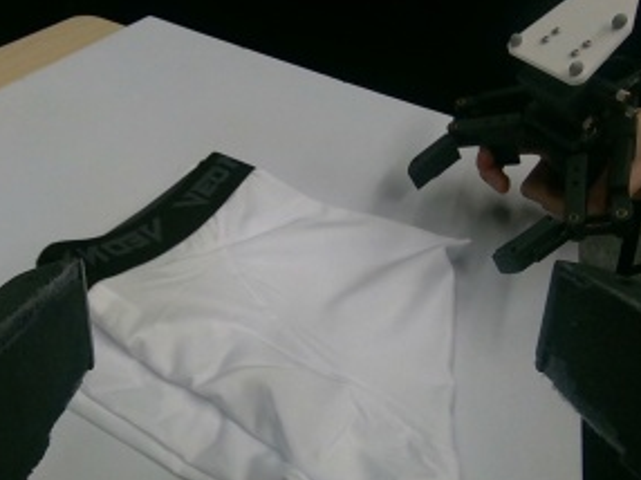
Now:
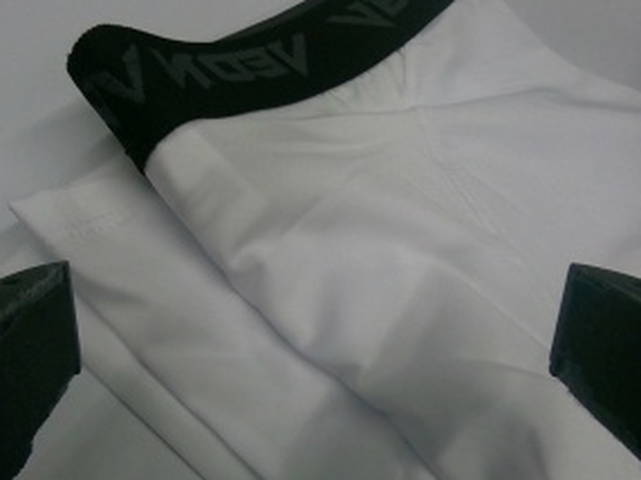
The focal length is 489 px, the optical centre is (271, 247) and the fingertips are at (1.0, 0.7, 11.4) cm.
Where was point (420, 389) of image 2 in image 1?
[223, 383]
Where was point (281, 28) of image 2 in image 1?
[146, 216]
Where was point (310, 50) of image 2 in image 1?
[163, 226]
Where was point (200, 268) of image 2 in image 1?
[114, 348]
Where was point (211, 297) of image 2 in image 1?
[120, 361]
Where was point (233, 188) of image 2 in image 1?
[124, 309]
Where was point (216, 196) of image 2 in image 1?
[116, 314]
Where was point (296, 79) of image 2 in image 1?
[155, 245]
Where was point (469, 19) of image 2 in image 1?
[253, 189]
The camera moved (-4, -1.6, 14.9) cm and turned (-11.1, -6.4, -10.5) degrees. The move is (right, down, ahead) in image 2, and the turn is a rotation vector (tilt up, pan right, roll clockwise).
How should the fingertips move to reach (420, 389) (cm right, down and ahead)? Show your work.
Same point in image 1: (223, 383)
Lens distortion: small
With the camera's turn undone = (223, 383) rotated by (11.1, 6.4, 10.5) degrees = (264, 279)
Parallax in x = 264 - 420 = -156 px
Pixels from centre = 264 - 271 = -7 px
Depth = (focal length * move right - pixels from centre * move ahead) / parallax = (489 * (-4) - (-7) * 14.9) / (-156) = (-1956 - (-104.3)) / (-156) = -1851.7 / (-156) = 11.9 cm
Right of the camera = (x - centre x) * depth / focal length = (420 - 271) * 11.9 / 489 = 3.6 cm
Down from the camera = (y - centre y) * depth / focal length = (389 - 247) * 11.9 / 489 = 3.5 cm
Offset = (right, down, depth) - fingertips = (3.6, 3.5, 11.9) - (1.0, 0.7, 11.4) = (2.6, 2.8, 0.5) cm
Would the fingertips close on that exact spot? no
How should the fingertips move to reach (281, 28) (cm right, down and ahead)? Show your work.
Same point in image 1: (146, 216)
Lens distortion: small
With the camera's turn undone = (146, 216) rotated by (11.1, 6.4, 10.5) degrees = (216, 103)
Parallax in y = 103 - 28 = 75 px
Pixels from centre = 103 - 247 = -144 px
Depth = (focal length * move down - pixels from centre * move ahead) / parallax = (489 * (-1.6) - (-144) * 14.9) / 75 = (-782.4 - (-2145.6)) / 75 = 1363.2 / 75 = 18.2 cm
Right of the camera = (x - centre x) * depth / focal length = (281 - 271) * 18.2 / 489 = 0.4 cm
Down from the camera = (y - centre y) * depth / focal length = (28 - 247) * 18.2 / 489 = -8.2 cm
Offset = (right, down, depth) - fingertips = (0.4, -8.2, 18.2) - (1.0, 0.7, 11.4) = (-0.6, -8.9, 6.8) cm
Would the fingertips close on that exact spot? no
